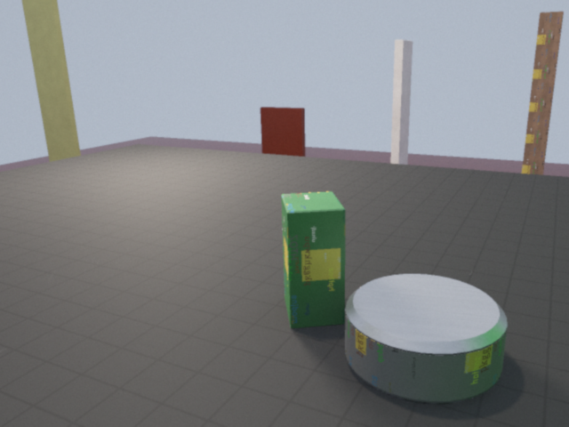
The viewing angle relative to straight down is 73 deg.
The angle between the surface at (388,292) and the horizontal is 0 deg.
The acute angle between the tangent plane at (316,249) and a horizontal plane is 90 deg.
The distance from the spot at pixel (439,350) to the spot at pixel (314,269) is 10 cm.
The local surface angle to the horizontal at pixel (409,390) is 90 deg.
